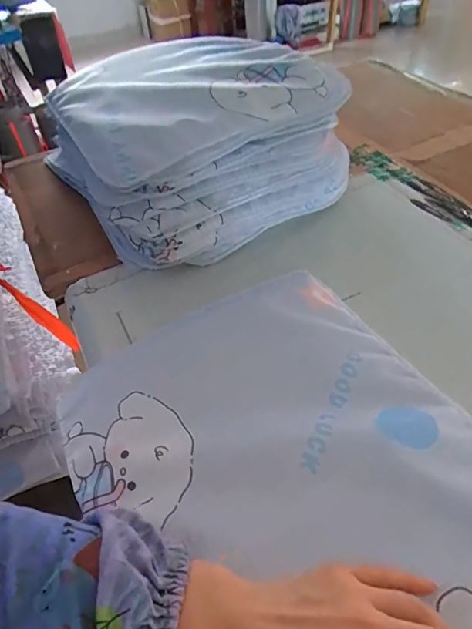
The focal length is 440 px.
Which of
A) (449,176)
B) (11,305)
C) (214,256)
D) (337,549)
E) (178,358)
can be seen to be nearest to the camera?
(337,549)

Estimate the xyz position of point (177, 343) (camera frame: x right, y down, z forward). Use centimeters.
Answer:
(-6.3, 3.1, 47.3)

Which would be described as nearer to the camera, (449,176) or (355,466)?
(355,466)

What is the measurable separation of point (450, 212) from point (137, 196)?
0.427 meters

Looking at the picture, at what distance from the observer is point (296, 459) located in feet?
1.242

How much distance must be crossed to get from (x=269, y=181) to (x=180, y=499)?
38.8 cm

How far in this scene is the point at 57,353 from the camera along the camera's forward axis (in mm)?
917

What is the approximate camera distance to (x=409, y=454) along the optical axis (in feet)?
1.200

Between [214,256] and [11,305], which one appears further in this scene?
[11,305]

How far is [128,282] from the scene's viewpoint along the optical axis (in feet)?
1.857

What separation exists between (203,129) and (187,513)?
1.293ft

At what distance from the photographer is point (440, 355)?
46.2 centimetres

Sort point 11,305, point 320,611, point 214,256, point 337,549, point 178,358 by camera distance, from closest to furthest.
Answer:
point 320,611 < point 337,549 < point 178,358 < point 214,256 < point 11,305

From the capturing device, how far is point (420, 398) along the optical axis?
0.413m

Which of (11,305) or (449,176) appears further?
(11,305)

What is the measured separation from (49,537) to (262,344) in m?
0.261

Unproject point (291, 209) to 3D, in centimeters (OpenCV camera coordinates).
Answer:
(7.6, -14.4, 60.1)

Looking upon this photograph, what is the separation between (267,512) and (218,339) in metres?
0.186

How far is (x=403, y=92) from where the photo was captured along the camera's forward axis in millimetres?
931

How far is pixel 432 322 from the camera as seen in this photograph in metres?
0.480

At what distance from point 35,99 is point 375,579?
7.594ft

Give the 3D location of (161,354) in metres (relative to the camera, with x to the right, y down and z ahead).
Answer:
(-0.078, 0.042, 0.463)

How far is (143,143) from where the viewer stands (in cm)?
50.4
